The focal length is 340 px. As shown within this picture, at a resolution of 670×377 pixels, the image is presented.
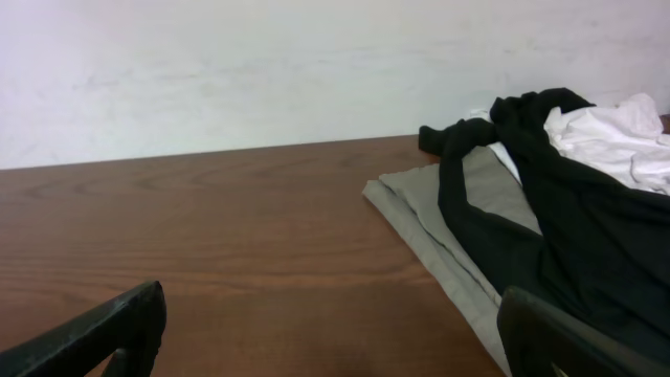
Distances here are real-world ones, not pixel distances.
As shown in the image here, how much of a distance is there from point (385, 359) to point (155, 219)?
0.352m

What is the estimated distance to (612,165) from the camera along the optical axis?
414mm

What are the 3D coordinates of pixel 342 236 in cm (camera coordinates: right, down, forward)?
(1.2, 5.5, 38.4)

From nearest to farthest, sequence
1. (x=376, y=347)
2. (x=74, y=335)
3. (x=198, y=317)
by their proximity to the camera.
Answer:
(x=74, y=335)
(x=376, y=347)
(x=198, y=317)

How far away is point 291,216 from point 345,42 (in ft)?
0.940

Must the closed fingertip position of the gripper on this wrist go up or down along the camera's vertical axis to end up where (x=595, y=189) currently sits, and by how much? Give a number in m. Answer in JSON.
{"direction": "up", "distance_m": 0.033}

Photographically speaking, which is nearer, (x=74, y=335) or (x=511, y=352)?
(x=74, y=335)

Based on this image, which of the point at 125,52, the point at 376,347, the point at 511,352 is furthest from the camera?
the point at 125,52

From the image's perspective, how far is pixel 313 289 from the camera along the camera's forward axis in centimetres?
32.1

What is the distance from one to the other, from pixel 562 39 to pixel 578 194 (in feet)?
0.945

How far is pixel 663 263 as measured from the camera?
27.5 centimetres

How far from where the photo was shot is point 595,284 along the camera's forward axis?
0.889 feet

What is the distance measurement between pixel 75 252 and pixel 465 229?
450 millimetres

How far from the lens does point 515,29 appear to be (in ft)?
1.666

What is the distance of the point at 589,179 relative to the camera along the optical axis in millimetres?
360

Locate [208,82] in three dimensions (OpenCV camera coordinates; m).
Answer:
(-0.205, -0.174, 0.563)

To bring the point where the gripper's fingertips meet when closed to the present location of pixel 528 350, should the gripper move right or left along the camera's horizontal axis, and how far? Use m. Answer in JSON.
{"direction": "right", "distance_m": 0.048}

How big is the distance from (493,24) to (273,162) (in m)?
0.399

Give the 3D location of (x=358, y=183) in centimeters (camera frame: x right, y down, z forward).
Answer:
(3.7, -0.5, 47.9)

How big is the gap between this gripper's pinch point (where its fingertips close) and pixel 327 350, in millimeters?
195

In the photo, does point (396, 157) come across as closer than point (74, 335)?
No

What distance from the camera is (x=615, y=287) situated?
10.46 inches

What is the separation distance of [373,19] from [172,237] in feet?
1.361

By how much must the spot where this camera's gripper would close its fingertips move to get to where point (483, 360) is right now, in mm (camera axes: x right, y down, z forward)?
(110, 92, 151)

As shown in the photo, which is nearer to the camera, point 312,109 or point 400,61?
point 400,61

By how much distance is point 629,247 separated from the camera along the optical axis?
0.293 metres

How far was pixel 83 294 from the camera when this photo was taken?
1.130ft
